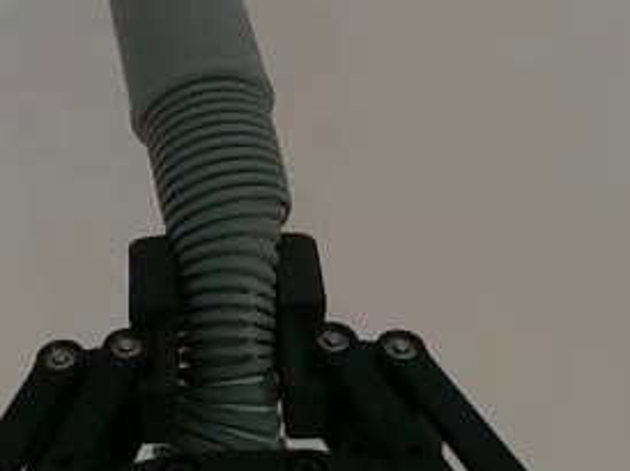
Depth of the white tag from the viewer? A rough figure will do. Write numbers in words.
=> no white tag in this image
How far back from the lens is pixel (272, 233)? A rough figure will do. Write numbers in words.
=> one hundred sixty-seven millimetres
How far away from the viewer does pixel (534, 125) sit? A rough figure will do. Write numbers in words.
=> five hundred twenty-eight millimetres
